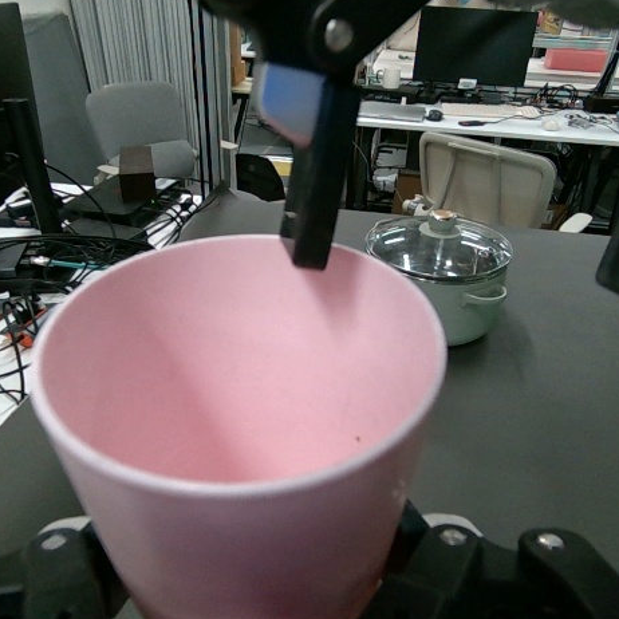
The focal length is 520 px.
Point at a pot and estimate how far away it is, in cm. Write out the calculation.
Location: (450, 255)
Edges: (412, 218), (498, 315)
Apparent span = sqrt((498 - 412)^2 + (315 - 218)^2) = 130 px
Physical span ≈ 21.8 cm
Distance = focal length * physical span / apparent span = 520 * 21.8 / 130 = 87.2 cm
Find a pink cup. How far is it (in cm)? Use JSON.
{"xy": [233, 399], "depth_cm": 14.7}
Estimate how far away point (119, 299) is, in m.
0.113
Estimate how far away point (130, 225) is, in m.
1.164
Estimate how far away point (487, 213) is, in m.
1.578
